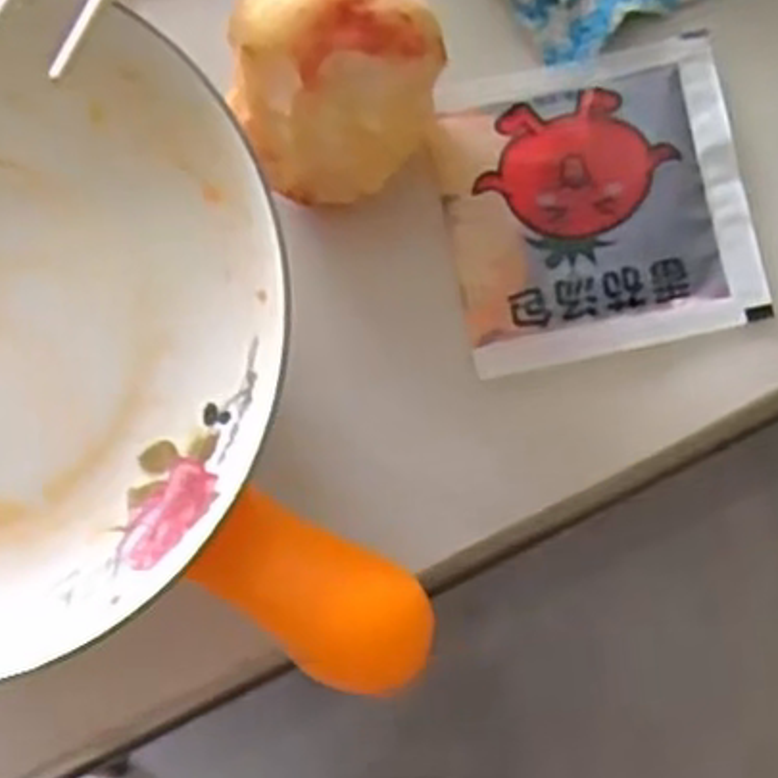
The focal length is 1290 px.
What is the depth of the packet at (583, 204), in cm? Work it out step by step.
Edge pixels: (450, 247), (742, 178)
Real span ≈ 8.9 cm
Span in the image = √((742 - 450)² + (247 - 178)²) = 300 px
Distance from the camera = focal length × real span / span in the image = 1290 × 8.9 / 300 = 38.3 cm
